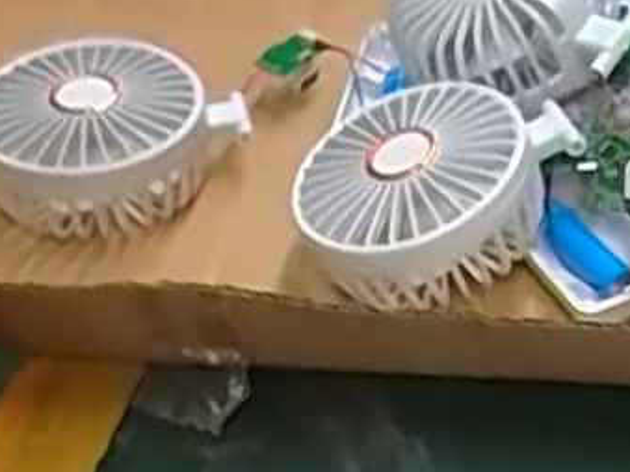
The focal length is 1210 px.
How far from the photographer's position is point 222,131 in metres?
0.506

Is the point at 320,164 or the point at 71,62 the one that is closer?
the point at 320,164

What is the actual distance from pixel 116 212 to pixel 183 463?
0.121 m

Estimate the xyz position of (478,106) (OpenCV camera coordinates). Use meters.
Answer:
(0.061, -0.048, 0.450)

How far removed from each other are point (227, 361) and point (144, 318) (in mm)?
34

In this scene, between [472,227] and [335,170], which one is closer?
[472,227]

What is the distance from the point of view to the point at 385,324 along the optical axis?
37.9 cm

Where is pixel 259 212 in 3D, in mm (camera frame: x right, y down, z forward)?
(-24, -10, 540)

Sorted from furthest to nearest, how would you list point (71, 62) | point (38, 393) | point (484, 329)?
point (71, 62), point (38, 393), point (484, 329)

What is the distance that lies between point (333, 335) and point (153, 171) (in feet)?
0.390

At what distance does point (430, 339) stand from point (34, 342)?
14.1 cm

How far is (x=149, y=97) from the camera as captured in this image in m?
0.499

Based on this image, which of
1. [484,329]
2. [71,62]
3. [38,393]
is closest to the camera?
[484,329]

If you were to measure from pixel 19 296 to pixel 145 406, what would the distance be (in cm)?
5.7

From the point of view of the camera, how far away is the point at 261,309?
389mm

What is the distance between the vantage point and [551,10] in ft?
1.458

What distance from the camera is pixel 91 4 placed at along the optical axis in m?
0.662

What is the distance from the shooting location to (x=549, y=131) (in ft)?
1.463

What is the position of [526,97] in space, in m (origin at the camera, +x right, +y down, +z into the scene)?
(0.081, -0.053, 0.459)

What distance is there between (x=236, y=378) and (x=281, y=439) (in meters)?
0.030

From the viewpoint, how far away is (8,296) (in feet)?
1.327

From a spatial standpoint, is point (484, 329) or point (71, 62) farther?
point (71, 62)

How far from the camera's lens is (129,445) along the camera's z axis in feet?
1.362
